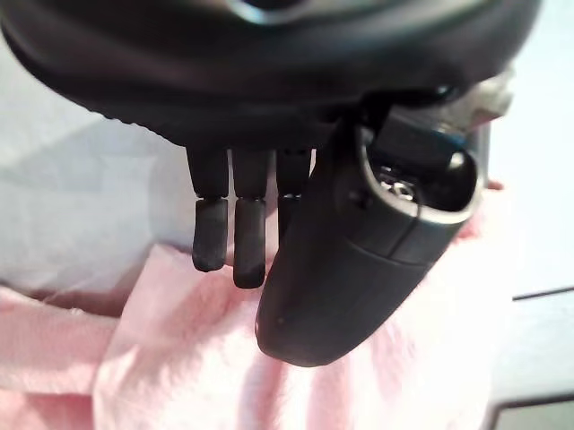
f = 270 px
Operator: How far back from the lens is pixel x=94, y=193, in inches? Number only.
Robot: 6.3
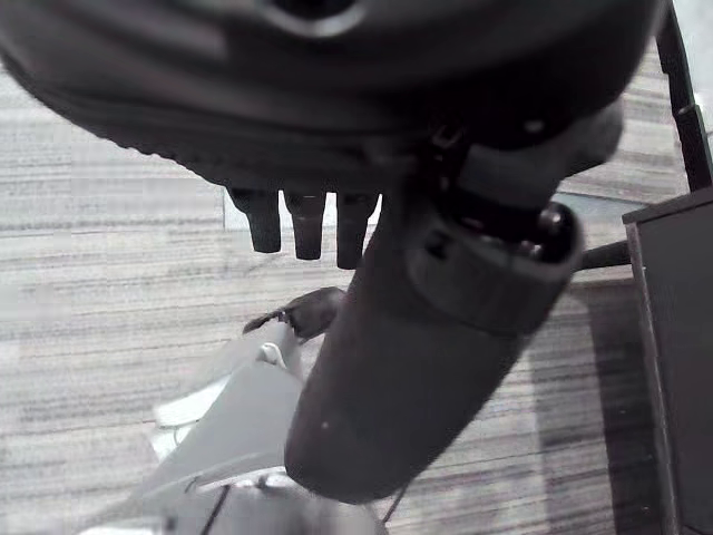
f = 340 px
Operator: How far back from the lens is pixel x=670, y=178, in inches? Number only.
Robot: 32.6
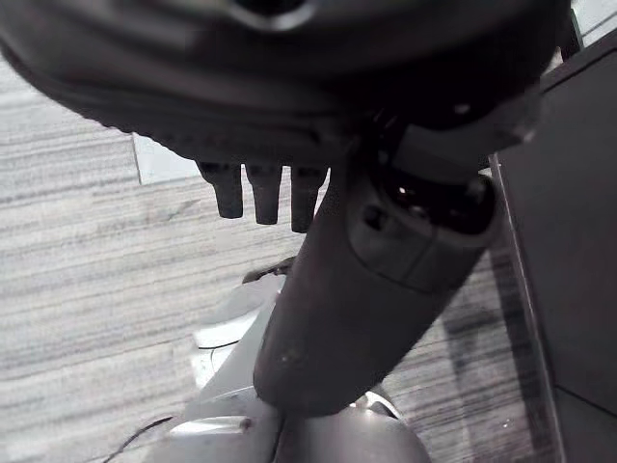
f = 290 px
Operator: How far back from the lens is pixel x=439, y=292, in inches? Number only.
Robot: 3.0
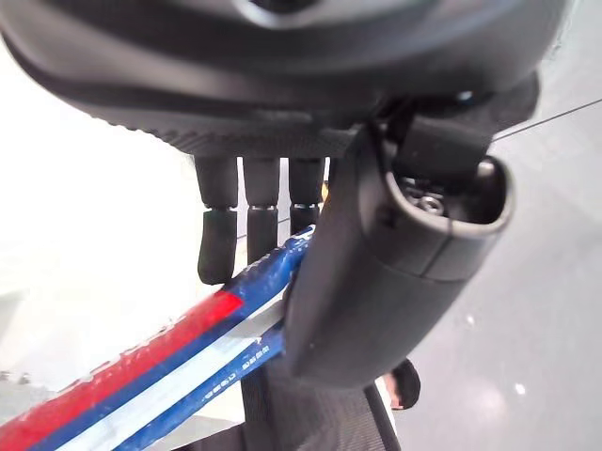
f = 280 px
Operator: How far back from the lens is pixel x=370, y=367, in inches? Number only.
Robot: 3.2
